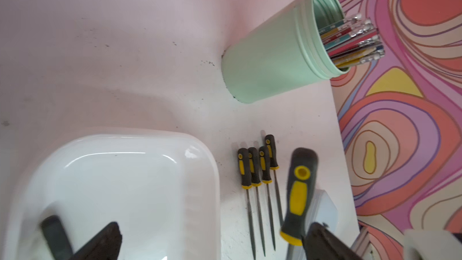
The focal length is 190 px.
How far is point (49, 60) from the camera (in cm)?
19.2
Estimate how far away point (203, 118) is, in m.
0.29
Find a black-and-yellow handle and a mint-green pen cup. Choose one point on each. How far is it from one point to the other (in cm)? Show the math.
Black-and-yellow handle: at (264, 153), depth ≈ 34.3 cm
Mint-green pen cup: at (279, 60), depth ≈ 24.4 cm
Offset across the image ≈ 12.4 cm
Depth offset = 34.3 − 24.4 = 9.9 cm
Straight-line distance = √(offset across the image² + depth offset²) = √(12.4² + 9.9²) = 15.9 cm
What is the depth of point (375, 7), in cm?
53.4
